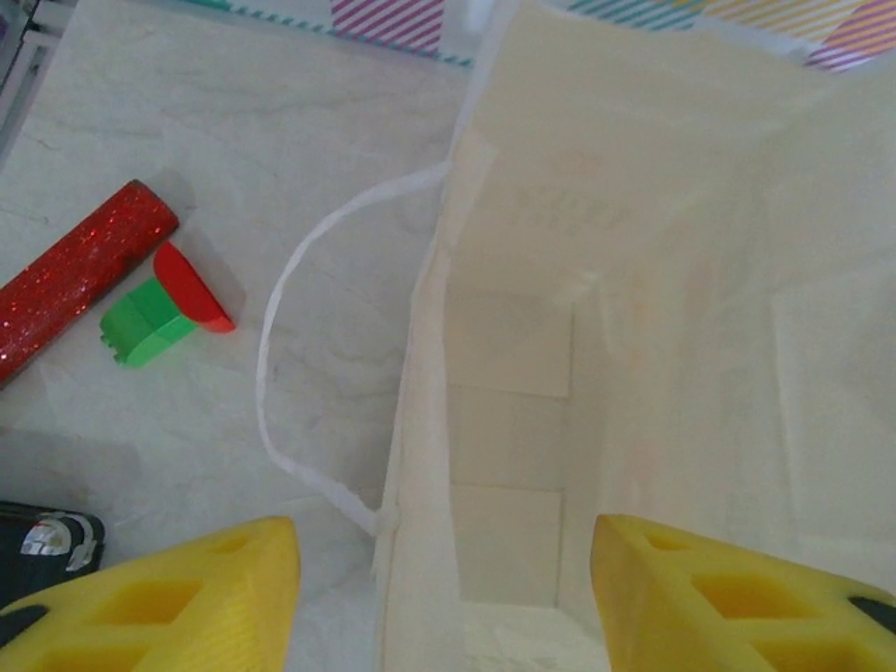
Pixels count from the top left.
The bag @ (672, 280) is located 8.5 inches from the end effector's fingertips.
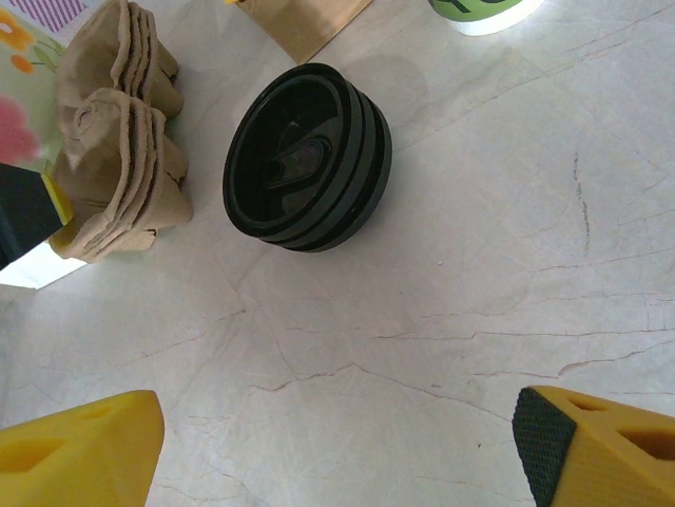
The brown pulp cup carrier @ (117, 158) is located 10.4 inches from the end effector's fingertips.
